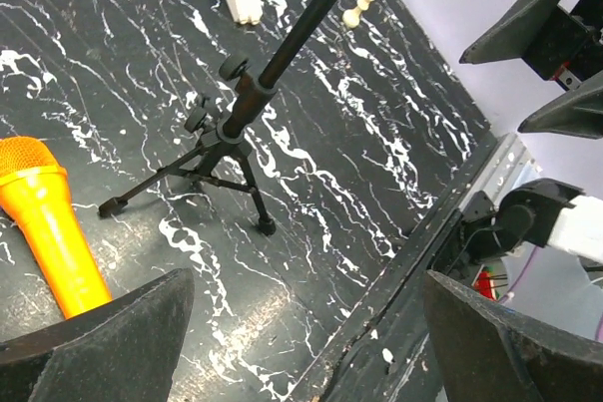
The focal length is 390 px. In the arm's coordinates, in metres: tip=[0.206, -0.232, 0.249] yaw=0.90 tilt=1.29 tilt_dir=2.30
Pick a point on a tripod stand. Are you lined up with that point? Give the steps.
Tripod stand: at (221, 140)
Where the gripper would land if it went straight down: (169, 336)
Offset right in the picture ≈ -0.003 m
Offset up in the picture ≈ 0.136 m
Picture right, in the arm's axes = (cos(yaw), sin(yaw)) = (cos(0.90), sin(0.90)) = (0.622, 0.783)
Picture up, in the arm's axes = (-sin(yaw), cos(yaw)) = (-0.783, 0.622)
Move = offset right × picture right + offset up × picture up = -0.003 × (0.622, 0.783) + 0.136 × (-0.783, 0.622) = (-0.108, 0.082) m
New position = tip + move = (0.206, -0.232) + (-0.108, 0.082) = (0.098, -0.150) m
Length of the move = √((-0.108)² + 0.082²) = 0.136 m
Lined up (within 0.02 m)? 0.136 ≥ 0.02, so no
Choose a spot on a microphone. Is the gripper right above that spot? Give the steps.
Microphone: at (34, 187)
Where the gripper would land if it went straight down: (169, 336)
Offset right in the picture ≈ -0.116 m
Offset up in the picture ≈ 0.092 m
Picture right, in the arm's axes = (cos(yaw), sin(yaw)) = (cos(0.90), sin(0.90)) = (0.622, 0.783)
Picture up, in the arm's axes = (-sin(yaw), cos(yaw)) = (-0.783, 0.622)
Move = offset right × picture right + offset up × picture up = -0.116 × (0.622, 0.783) + 0.092 × (-0.783, 0.622) = (-0.144, -0.034) m
New position = tip + move = (0.206, -0.232) + (-0.144, -0.034) = (0.062, -0.266) m
Length of the move = √((-0.144)² + (-0.034)²) = 0.148 m
Lined up (within 0.02 m)? 0.148 ≥ 0.02, so no
